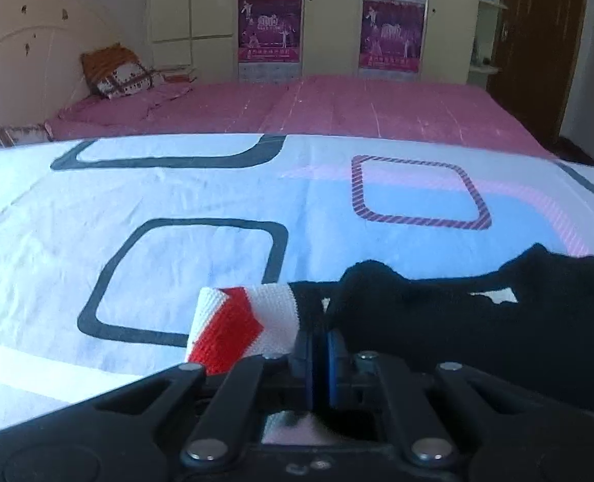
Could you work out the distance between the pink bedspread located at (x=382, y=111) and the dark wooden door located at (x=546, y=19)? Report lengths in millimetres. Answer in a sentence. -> The Euclidean distance from the pink bedspread located at (x=382, y=111) to the dark wooden door located at (x=546, y=19) measures 2310 mm.
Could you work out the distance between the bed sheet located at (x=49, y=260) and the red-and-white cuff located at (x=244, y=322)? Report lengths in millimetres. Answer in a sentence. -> The Euclidean distance from the bed sheet located at (x=49, y=260) to the red-and-white cuff located at (x=244, y=322) measures 159 mm.
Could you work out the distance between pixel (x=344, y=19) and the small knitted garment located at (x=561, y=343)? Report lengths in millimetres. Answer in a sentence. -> The Euclidean distance from pixel (x=344, y=19) to the small knitted garment located at (x=561, y=343) measures 2287 mm.
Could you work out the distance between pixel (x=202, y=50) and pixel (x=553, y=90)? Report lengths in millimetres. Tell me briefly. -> The Euclidean distance from pixel (x=202, y=50) to pixel (x=553, y=90) measures 2764 mm.
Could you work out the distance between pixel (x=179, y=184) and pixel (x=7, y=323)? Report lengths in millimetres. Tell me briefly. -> The Euclidean distance from pixel (x=179, y=184) to pixel (x=7, y=323) measures 172 mm.
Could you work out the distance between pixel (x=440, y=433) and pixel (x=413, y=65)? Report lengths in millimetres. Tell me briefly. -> The Euclidean distance from pixel (x=440, y=433) to pixel (x=413, y=65) measures 2451 mm.
